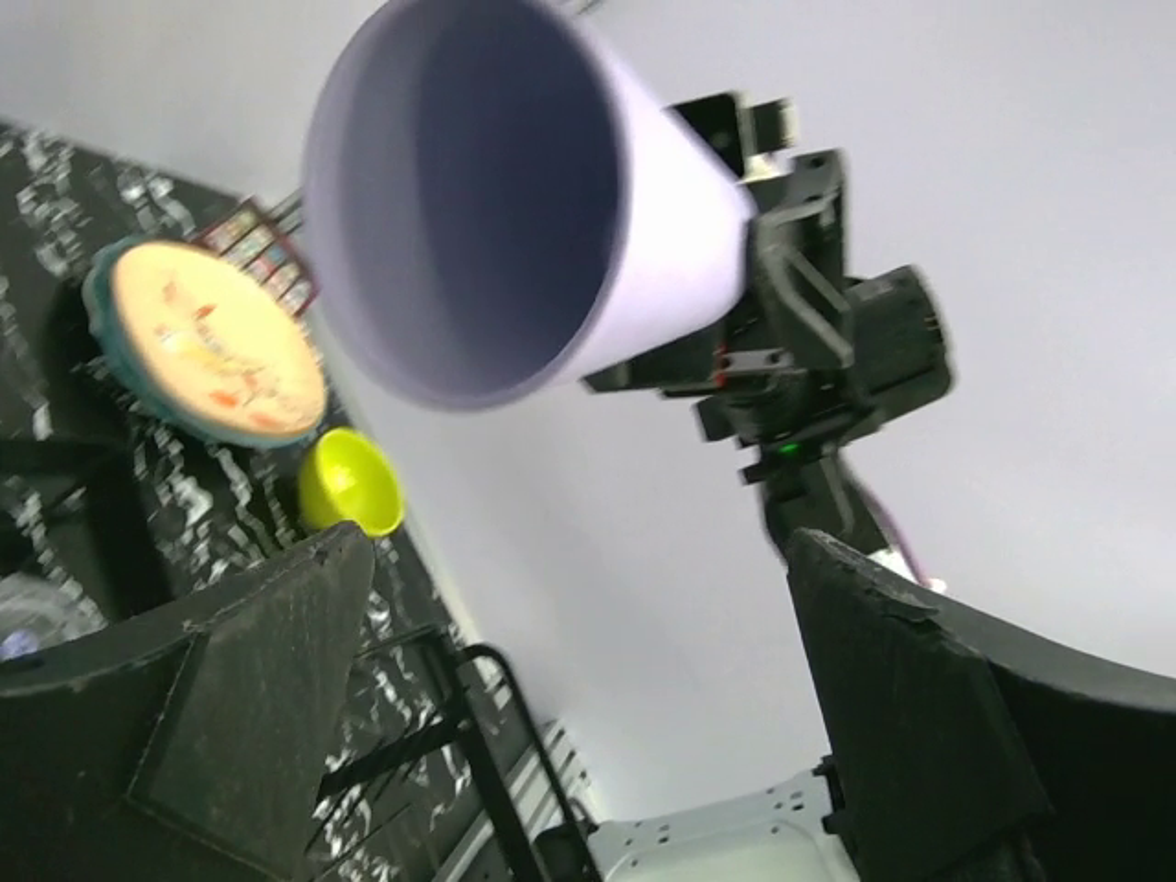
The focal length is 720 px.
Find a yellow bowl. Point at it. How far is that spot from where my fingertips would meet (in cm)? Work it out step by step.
Where the fingertips would meet: pixel (581, 540), depth: about 14.9 cm
Yellow bowl: pixel (350, 482), depth: about 71.3 cm
Forward = object depth - fingertip depth = 71.3 - 14.9 = 56.4 cm
Right of the fingertips: about -23.8 cm
Down from the fingertips: about 1.5 cm
Distance = sqrt(forward^2 + right^2 + down^2) = sqrt(56.4^2 + (-23.8)^2 + 1.5^2) = 61.2 cm
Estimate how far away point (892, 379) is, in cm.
36.9
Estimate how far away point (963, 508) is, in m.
0.764
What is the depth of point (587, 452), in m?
0.857
